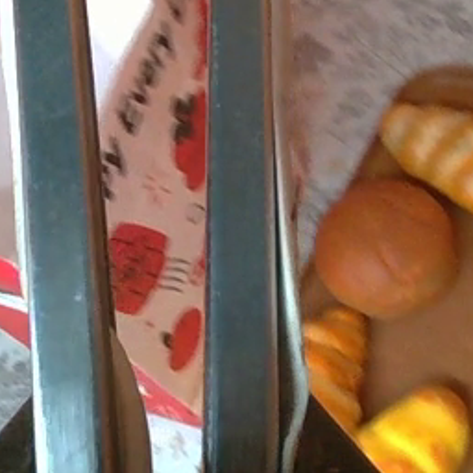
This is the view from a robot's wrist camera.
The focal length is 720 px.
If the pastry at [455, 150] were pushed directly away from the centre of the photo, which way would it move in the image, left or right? right
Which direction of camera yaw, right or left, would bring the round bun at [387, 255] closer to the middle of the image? right
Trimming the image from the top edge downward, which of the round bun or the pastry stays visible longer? the round bun
